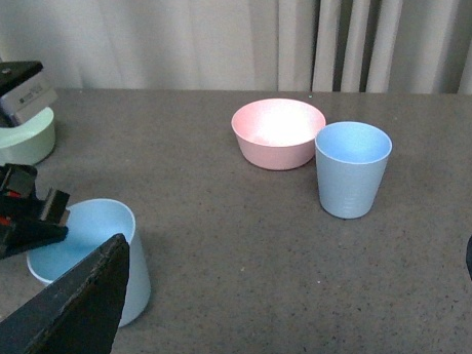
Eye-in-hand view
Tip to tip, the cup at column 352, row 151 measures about 103 mm.
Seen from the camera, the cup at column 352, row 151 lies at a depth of 454 mm.
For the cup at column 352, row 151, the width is 68 mm.
